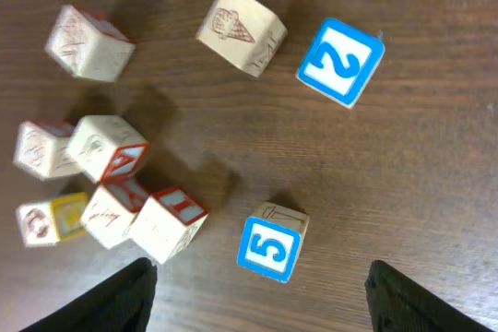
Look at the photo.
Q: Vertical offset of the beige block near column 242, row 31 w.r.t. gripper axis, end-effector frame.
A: Approximately 70 millimeters up.
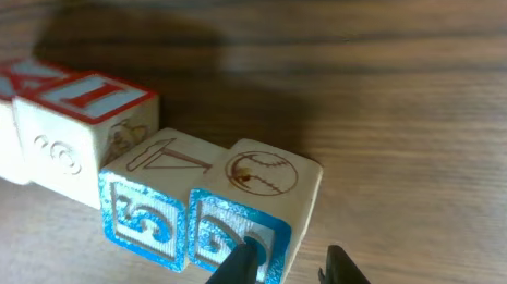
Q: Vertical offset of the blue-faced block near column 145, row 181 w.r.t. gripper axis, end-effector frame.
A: Approximately 18 millimeters up.
